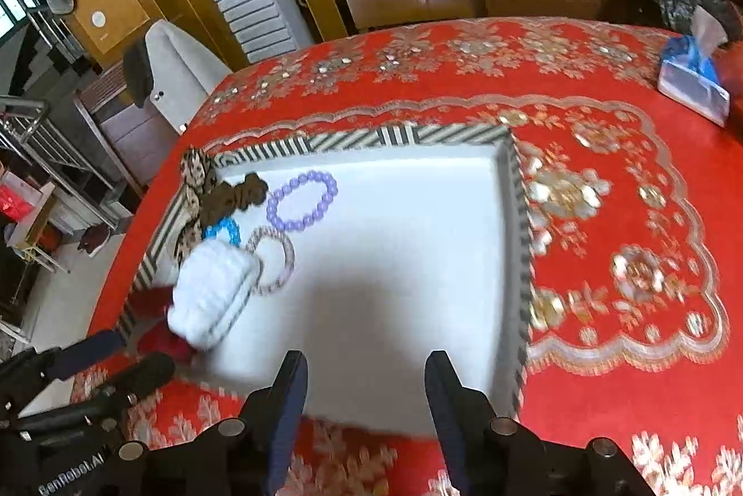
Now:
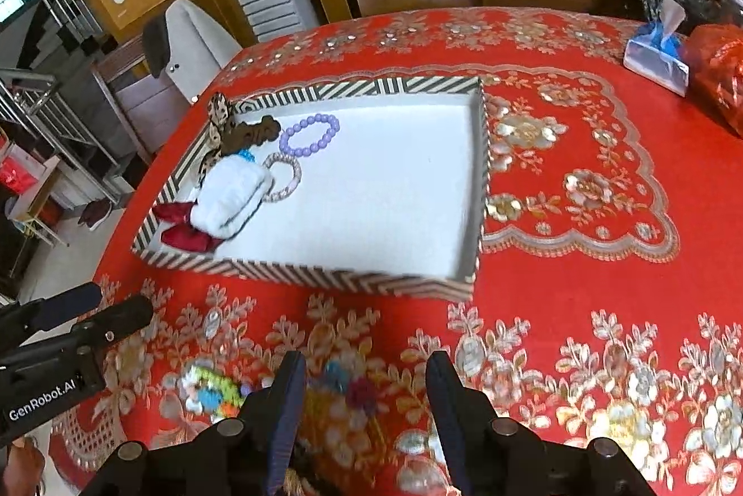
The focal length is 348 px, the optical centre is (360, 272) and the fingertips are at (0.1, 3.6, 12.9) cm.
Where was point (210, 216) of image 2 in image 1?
[188, 323]
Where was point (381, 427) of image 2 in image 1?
out of view
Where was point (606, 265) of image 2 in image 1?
[655, 377]
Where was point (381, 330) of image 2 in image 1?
[398, 474]
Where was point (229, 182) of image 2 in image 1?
[208, 277]
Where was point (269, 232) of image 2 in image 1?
[260, 339]
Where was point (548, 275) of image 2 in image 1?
[592, 400]
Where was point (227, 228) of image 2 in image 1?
[211, 336]
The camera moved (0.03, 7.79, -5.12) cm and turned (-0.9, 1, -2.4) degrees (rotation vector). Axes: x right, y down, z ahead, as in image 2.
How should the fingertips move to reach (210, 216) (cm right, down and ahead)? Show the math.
Match in image 1: (188, 323)
Lens distortion: too large to triangulate
Depth by eye ≈ 28.1 cm
Right of the camera ≈ -13.2 cm
Down from the camera ≈ -4.9 cm
Offset = (right, down, depth) − fingertips = (-13.2, -4.9, 28.1) − (0.1, 3.6, 12.9) = (-13.3, -8.5, 15.2) cm
Would closing now pinch that exact spot? no
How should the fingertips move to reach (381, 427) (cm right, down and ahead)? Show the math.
Match in image 1: out of view, so can't triangulate
Depth by eye ≈ 20.3 cm
Right of the camera ≈ 1.3 cm
Down from the camera ≈ 9.7 cm
Offset = (right, down, depth) − fingertips = (1.3, 9.7, 20.3) − (0.1, 3.6, 12.9) = (1.2, 6.1, 7.4) cm
Would closing now pinch that exact spot? no
